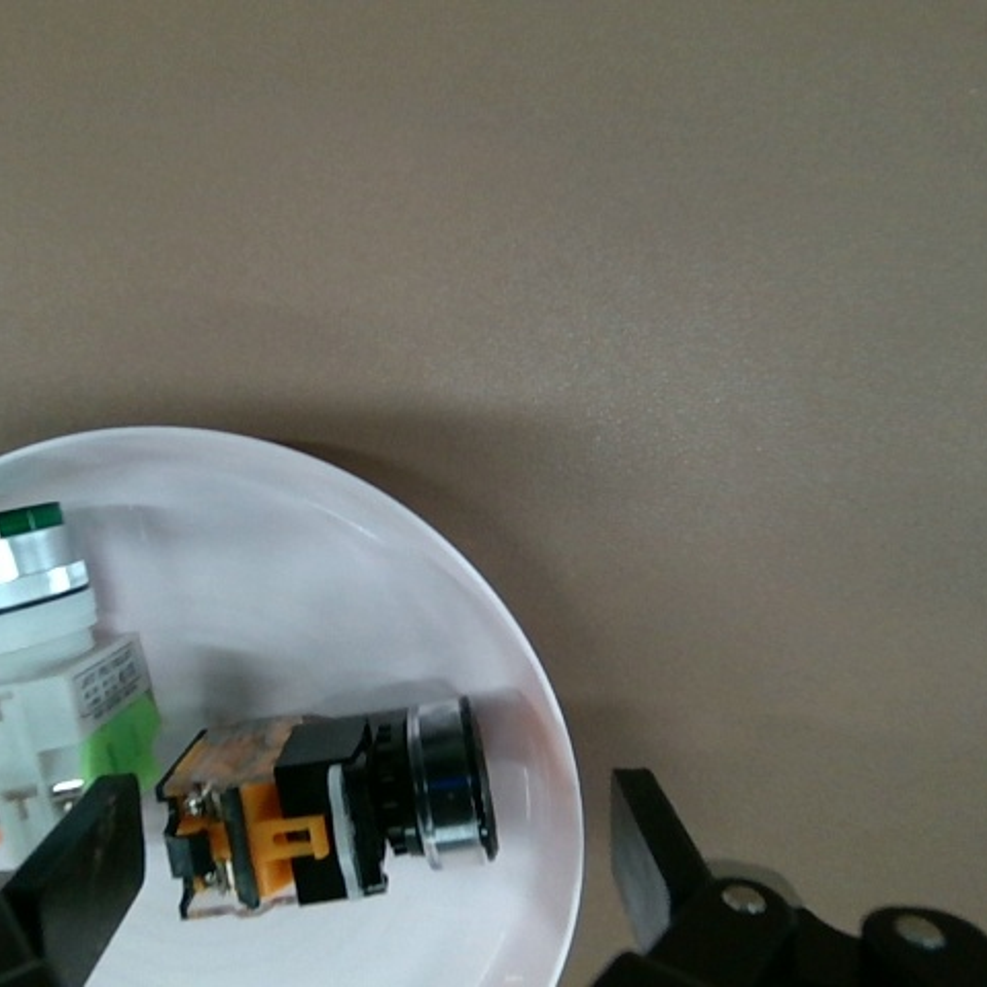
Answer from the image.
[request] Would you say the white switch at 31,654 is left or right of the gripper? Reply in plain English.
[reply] Relative to the end effector, the white switch at 31,654 falls on the left.
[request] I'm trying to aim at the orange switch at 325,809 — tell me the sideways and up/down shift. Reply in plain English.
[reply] The in-plane displacement between the gripper axis and the orange switch at 325,809 amounts to 1.0 cm left and 0.3 cm down.
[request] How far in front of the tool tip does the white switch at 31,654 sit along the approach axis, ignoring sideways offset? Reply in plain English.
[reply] Measured along the approach axis, the fingertips are short of the white switch at 31,654 by 0.6 cm.
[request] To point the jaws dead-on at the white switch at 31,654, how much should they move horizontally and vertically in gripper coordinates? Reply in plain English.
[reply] To center the white switch at 31,654 on the tool axis, the gripper moves 7.2 cm left and 2.6 cm up.
